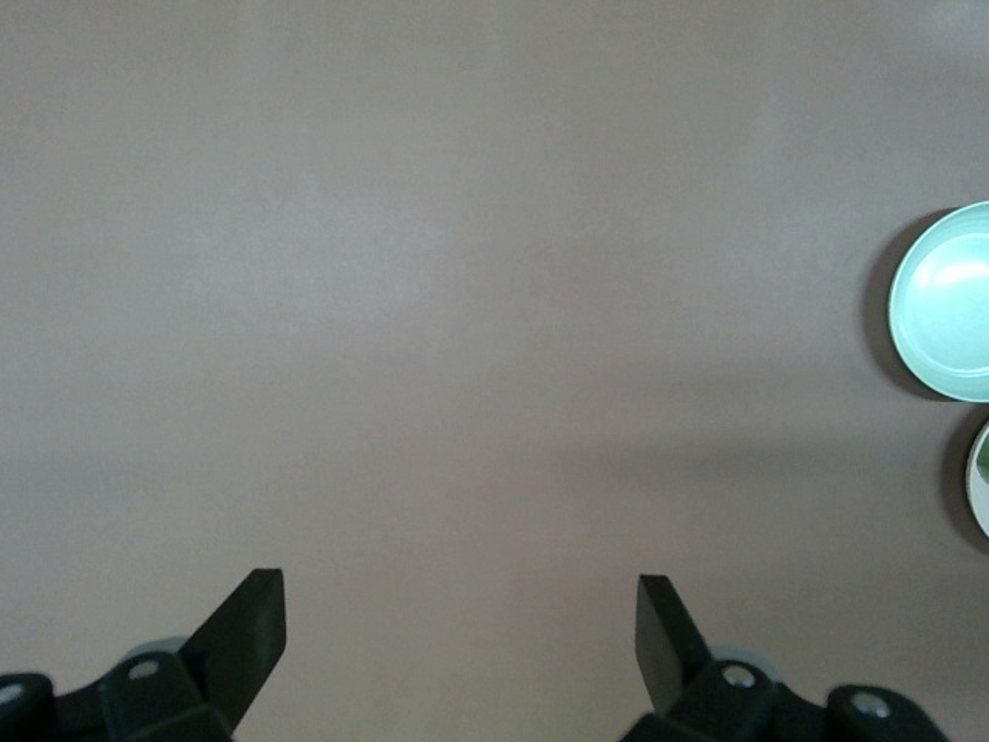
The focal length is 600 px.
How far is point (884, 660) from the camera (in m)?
0.656
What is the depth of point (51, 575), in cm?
67.2
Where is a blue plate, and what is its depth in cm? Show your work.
Location: (938, 297)
Endpoints: (938, 221), (938, 391)
Size in the image = 391 - 221 = 170 px
Actual size ≈ 17.0 cm
Depth = focal length * actual size / size in the image = 600 * 17.0 / 170 = 60.0 cm
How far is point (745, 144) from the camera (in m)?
0.600
